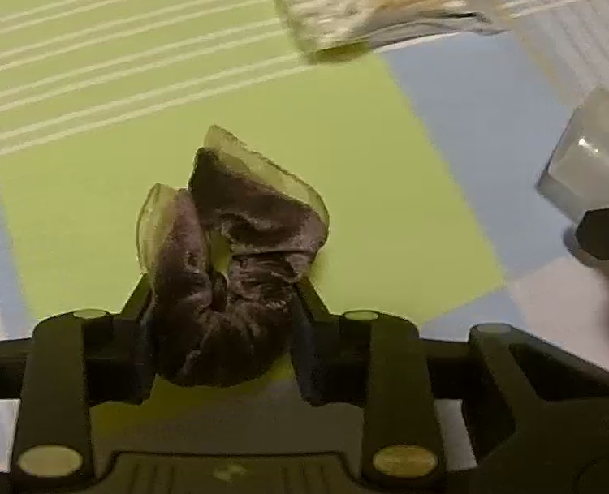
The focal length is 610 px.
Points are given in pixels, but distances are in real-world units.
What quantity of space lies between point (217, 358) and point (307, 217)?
39 mm

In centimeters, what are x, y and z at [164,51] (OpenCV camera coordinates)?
(-5.0, -7.0, 20.7)

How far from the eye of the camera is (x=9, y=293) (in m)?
0.172

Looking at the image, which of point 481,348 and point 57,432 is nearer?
point 57,432

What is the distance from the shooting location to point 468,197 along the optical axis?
212mm

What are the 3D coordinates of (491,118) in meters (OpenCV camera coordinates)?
(0.074, -0.048, 0.225)

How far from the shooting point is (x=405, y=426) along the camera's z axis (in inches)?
2.93

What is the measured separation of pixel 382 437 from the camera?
0.239 ft

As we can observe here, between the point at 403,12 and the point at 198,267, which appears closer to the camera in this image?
the point at 198,267

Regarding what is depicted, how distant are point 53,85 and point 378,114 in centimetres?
11.7

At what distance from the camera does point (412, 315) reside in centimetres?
19.5

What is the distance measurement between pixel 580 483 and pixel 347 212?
0.148m

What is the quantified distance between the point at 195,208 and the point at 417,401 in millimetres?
75

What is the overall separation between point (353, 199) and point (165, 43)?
0.292ft

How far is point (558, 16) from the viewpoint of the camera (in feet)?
0.828

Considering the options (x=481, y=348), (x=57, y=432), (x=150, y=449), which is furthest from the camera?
(x=150, y=449)

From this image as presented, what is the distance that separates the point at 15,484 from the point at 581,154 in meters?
0.185

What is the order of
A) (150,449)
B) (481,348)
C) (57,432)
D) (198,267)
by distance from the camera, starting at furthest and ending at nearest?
(150,449) > (198,267) > (481,348) > (57,432)

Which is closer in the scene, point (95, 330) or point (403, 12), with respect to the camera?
point (95, 330)

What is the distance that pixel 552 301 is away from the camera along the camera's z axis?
0.675ft

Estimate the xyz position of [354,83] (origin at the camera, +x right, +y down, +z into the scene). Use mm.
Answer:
(19, -60, 218)

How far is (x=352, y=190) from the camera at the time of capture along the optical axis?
0.205 m

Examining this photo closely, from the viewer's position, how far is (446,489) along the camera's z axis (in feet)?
0.213
